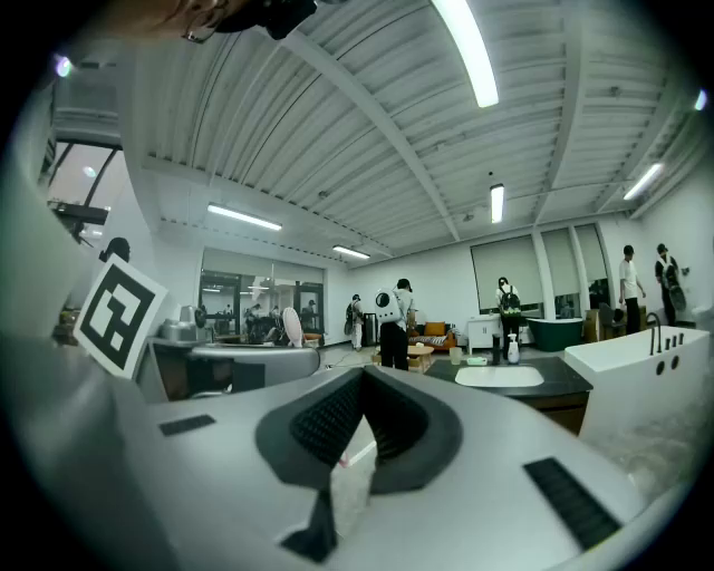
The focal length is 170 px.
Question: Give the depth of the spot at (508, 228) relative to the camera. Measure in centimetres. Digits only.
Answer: 309.0

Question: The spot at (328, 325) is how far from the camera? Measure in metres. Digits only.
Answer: 5.357

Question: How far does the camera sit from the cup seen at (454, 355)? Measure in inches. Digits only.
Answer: 37.8

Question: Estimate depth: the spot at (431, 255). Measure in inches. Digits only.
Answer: 179.3

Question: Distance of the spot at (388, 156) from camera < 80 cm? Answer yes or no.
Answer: no

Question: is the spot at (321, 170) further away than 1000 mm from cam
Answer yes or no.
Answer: yes

